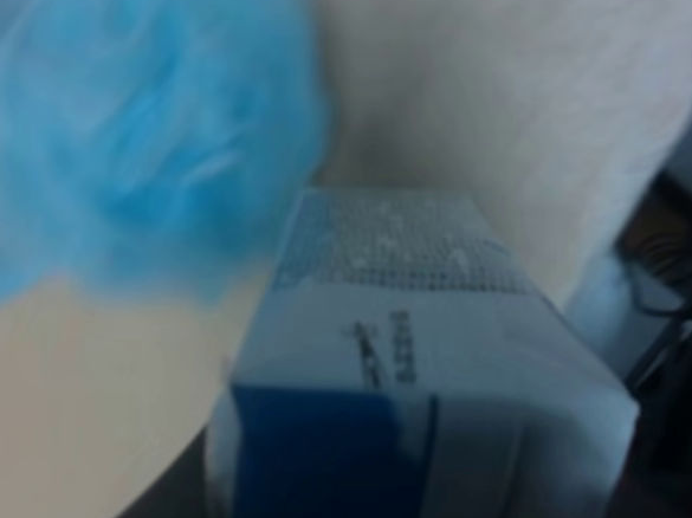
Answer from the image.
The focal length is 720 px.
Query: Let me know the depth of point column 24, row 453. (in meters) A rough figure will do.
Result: 0.29 m
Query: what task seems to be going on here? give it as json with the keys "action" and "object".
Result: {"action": "holding or handling", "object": "box"}
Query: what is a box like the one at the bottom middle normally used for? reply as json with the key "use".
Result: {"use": "holding and protecting a packaged product"}
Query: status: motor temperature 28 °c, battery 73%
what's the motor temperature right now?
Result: the motor temperature is 28 °c.
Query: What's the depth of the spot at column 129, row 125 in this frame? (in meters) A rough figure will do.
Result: 0.27 m
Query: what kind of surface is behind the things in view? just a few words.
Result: a pale, plain, blurry surface
